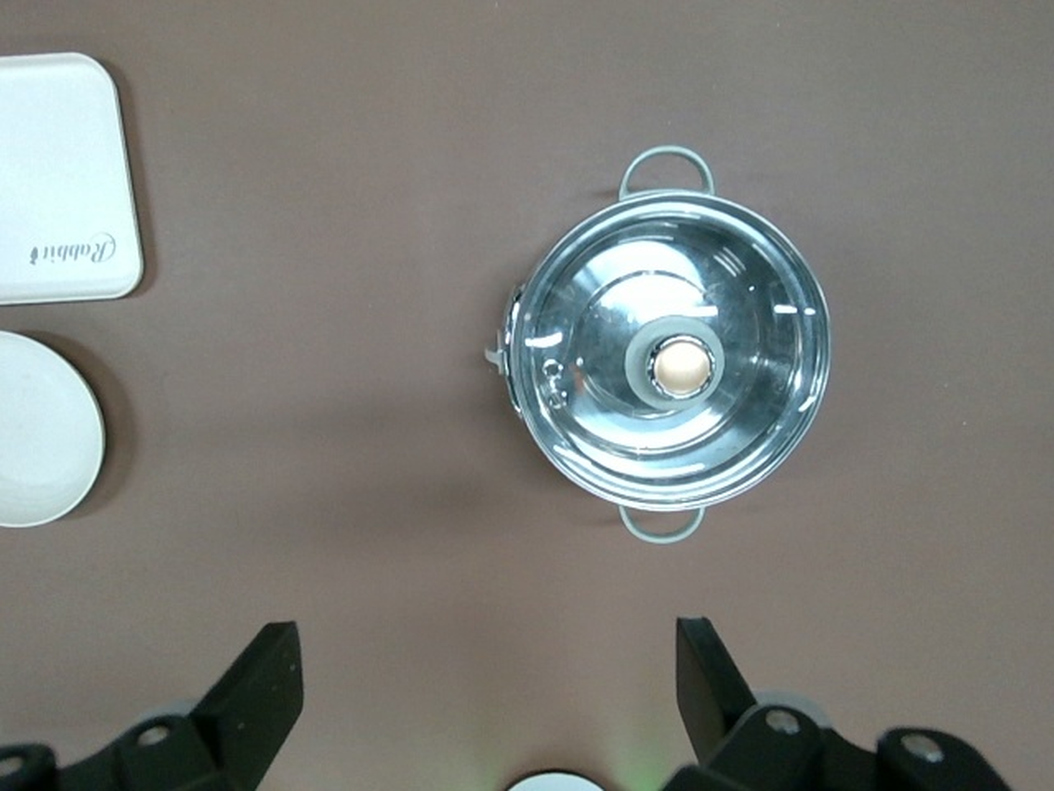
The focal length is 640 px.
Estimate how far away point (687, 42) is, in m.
0.564
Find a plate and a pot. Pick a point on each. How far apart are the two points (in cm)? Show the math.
Plate: pixel (53, 440), depth: about 64.1 cm
Pot: pixel (661, 355), depth: about 43.0 cm
Difference in the image plane: about 57.7 cm
Depth difference = 64.1 - 43.0 = 21.1 cm
Total distance = sqrt(difference in the image plane^2 + depth difference^2) = sqrt(57.7^2 + 21.1^2) = 61.4 cm
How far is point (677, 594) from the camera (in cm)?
65.0
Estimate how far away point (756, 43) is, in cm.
56.2
